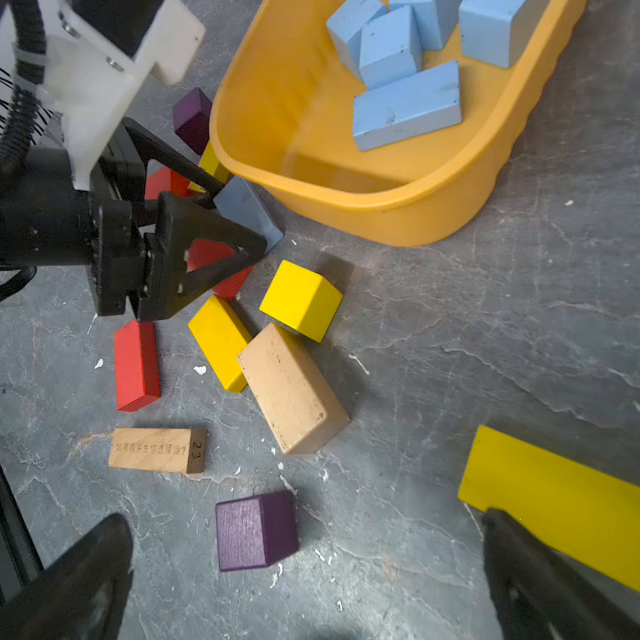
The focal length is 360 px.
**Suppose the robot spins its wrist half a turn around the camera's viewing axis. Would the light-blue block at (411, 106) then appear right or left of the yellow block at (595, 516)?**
Right.

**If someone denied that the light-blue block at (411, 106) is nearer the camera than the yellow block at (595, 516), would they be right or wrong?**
Right.

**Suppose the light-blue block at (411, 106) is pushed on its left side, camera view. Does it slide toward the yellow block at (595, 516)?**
Yes.

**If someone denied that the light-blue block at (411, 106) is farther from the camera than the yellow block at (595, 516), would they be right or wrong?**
Wrong.

